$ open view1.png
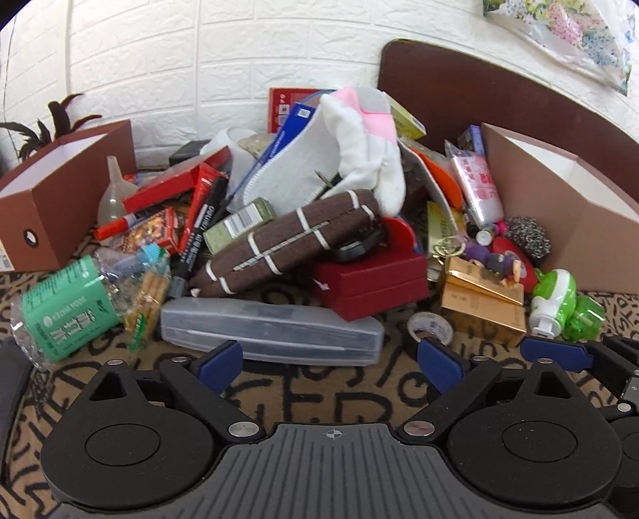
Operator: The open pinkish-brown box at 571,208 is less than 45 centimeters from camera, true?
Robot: Yes.
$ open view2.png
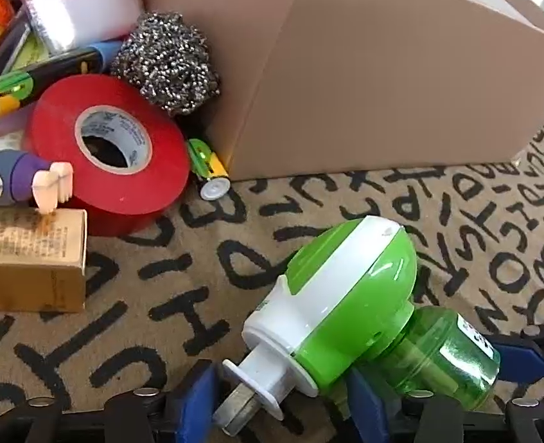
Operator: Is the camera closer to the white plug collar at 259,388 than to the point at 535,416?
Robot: No.
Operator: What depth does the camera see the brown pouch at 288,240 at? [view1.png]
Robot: 20.6 centimeters.
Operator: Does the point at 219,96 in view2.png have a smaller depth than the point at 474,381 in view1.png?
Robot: No.
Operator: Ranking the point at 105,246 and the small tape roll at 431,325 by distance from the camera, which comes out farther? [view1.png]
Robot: The point at 105,246.
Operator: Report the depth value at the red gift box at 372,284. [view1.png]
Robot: 19.7 centimeters.
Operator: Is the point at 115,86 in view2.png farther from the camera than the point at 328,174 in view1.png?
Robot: No.
